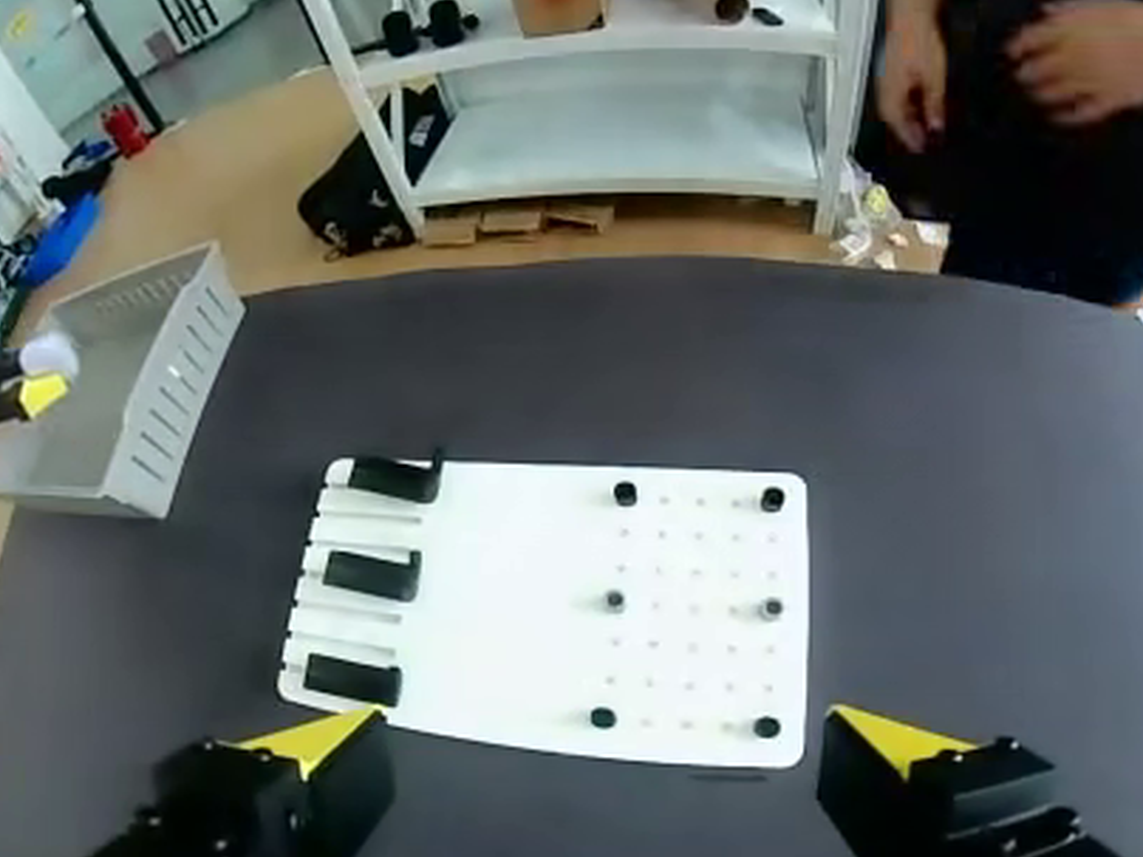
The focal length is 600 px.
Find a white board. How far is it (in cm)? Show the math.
Location: (561, 618)
Edges: (539, 751), (554, 465)
Apparent size = √((554 − 539)² + (751 − 465)²) = 286 px
Real size ≈ 15.9 cm
Distance from the camera = focal length × real size ÷ apparent size = 600 × 15.9 ÷ 286 = 33.4 cm
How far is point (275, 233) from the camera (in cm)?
171.3
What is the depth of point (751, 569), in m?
0.310
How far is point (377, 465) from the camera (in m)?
0.331
